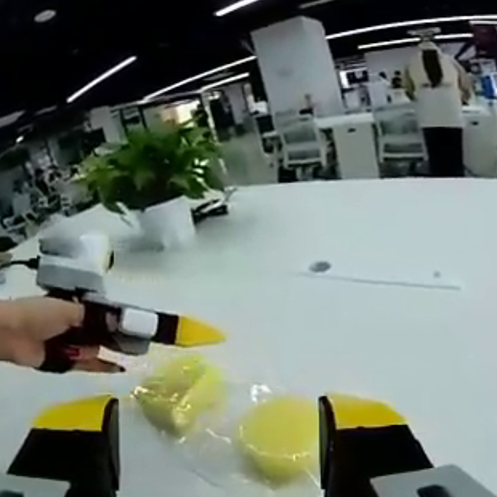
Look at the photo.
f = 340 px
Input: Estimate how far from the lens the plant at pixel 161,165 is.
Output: Roughly 80 centimeters from the viewpoint.
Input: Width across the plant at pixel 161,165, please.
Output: I'd say 19 centimeters.
